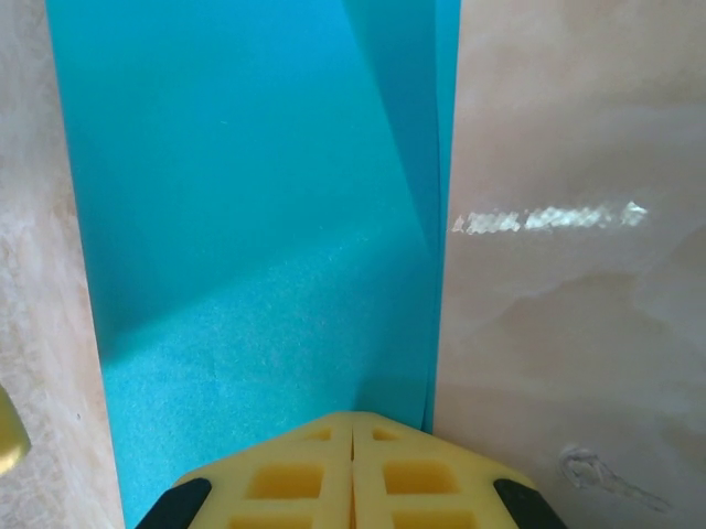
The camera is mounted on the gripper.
**Question:** Estimate how far from the lens the spot at pixel (439, 397) is. Use a full sentence.
**Answer:** The photo places the spot at pixel (439, 397) at a depth of 8 cm.

**Question:** How far is the spot at pixel (596, 422) from me, looking through this camera? Use a full sentence.
**Answer:** The spot at pixel (596, 422) is at a depth of 7 cm.

**Question:** How far from the camera would you say the spot at pixel (299, 213) is? Use a full sentence.
**Answer:** Relative to the camera, the spot at pixel (299, 213) sits at a depth of 10 cm.

**Question:** I'd like the distance from the camera to the spot at pixel (400, 362). Use a full sentence.
**Answer:** The camera sees the spot at pixel (400, 362) at a depth of 8 cm.

